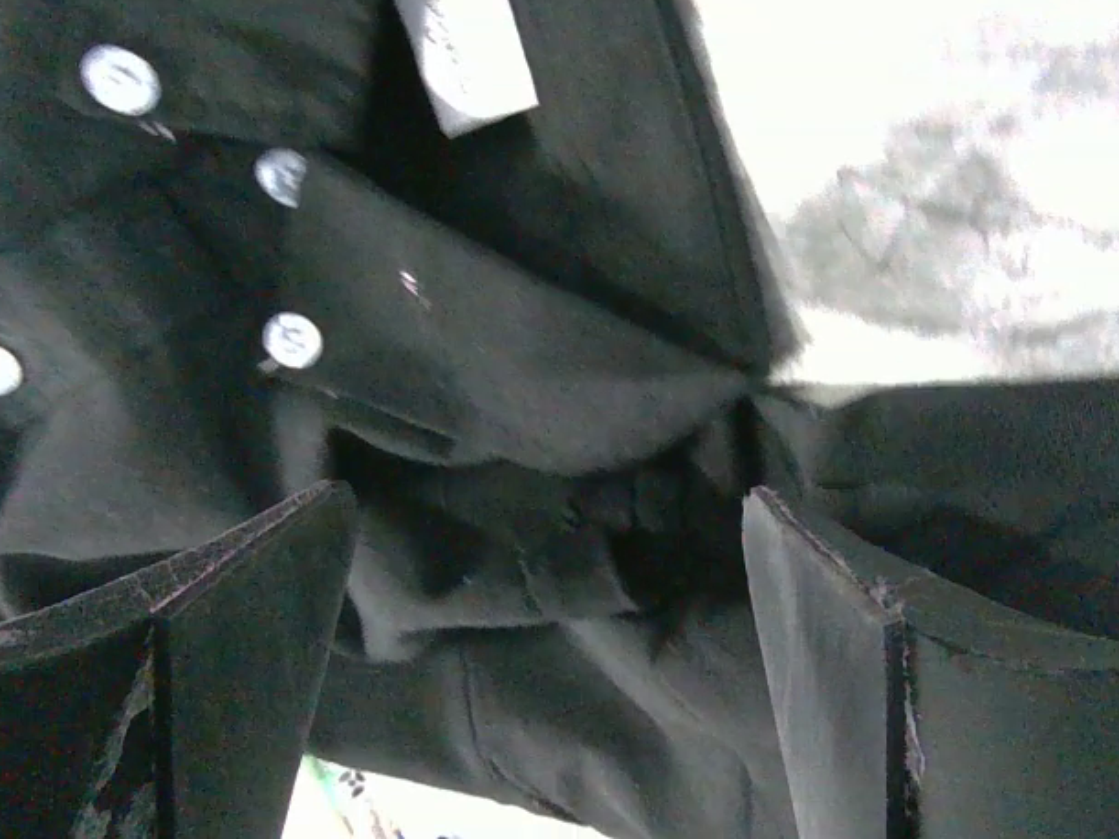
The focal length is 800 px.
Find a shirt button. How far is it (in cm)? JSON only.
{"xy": [121, 79], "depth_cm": 15.4}
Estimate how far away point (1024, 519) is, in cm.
13.3
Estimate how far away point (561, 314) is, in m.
0.156
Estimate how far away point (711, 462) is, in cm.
17.2
